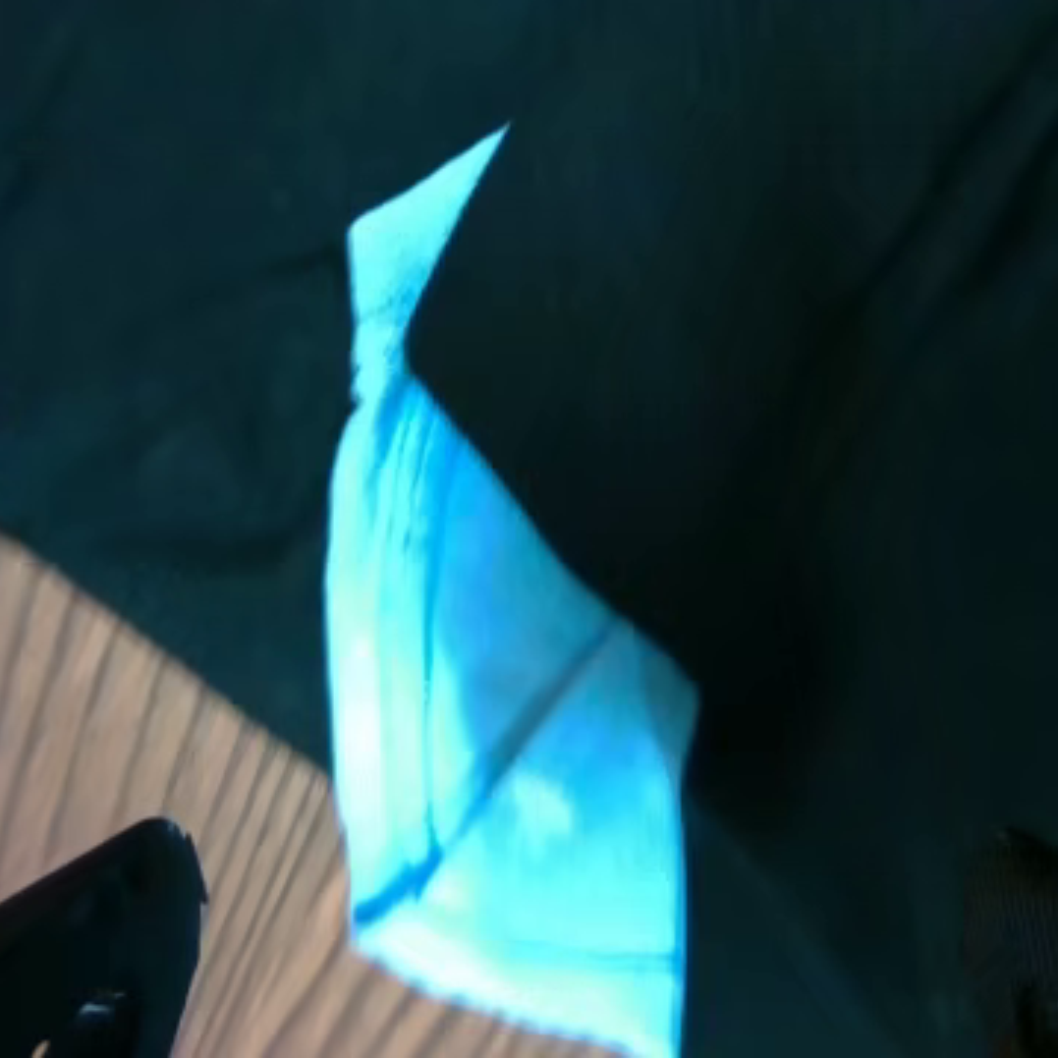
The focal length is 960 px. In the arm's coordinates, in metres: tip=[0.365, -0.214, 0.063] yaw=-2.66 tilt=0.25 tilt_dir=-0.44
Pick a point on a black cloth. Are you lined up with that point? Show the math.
Black cloth: at (971, 334)
Where the gripper would land: (641, 645)
Error right in the image ~ 0.047 m
Error up in the image ~ 0.051 m
Image right, in the arm's axes = (cos(yaw), sin(yaw)) = (cos(-2.66), sin(-2.66)) = (-0.886, -0.463)
Image up, in the arm's axes = (-sin(yaw), cos(yaw)) = (0.463, -0.886)
Move = error right * image right + error up * image up = 0.047 * (-0.886, -0.463) + 0.051 * (0.463, -0.886) = (-0.018, -0.067) m
Goal = tip + move = (0.365, -0.214) + (-0.018, -0.067) = (0.347, -0.281) m
Length of the move = sqrt((-0.018)**2 + (-0.067)**2) = 0.069 m
Lined up (within 0.02 m)? 0.069 >= 0.02, so no
